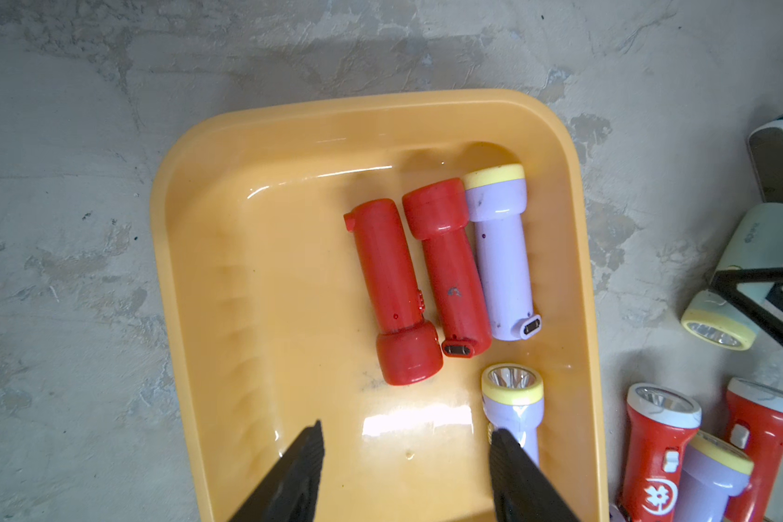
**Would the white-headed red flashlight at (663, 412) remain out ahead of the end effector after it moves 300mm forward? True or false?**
False.

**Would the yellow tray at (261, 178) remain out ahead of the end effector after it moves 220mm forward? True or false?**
False.

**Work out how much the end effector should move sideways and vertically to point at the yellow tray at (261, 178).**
Left 109mm, up 41mm.

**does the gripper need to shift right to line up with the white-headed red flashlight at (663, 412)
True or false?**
True.

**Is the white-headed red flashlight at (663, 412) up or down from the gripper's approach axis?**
Down.

